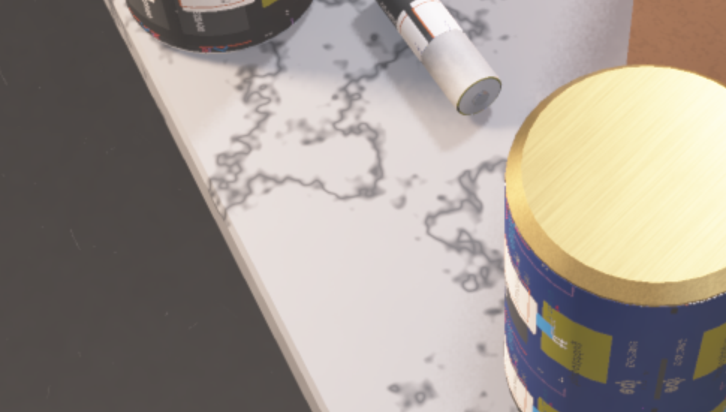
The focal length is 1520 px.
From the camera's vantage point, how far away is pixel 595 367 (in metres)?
0.40

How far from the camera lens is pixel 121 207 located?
5.038 ft

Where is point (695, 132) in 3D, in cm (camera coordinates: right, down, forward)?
(8.5, -1.9, 38.9)

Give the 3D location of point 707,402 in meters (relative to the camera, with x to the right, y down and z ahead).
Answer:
(0.097, 0.055, 0.423)

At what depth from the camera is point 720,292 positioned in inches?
14.46

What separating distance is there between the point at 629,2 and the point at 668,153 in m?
0.18

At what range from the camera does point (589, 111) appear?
395 mm

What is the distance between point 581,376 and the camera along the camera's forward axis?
1.342ft

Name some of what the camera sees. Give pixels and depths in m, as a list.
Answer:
- battery (433,36): 0.531 m
- can (639,261): 0.369 m

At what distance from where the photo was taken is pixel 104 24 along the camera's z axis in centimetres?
166.7

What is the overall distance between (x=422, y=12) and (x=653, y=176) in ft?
0.57

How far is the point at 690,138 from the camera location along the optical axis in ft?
1.27

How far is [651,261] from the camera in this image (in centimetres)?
36.9
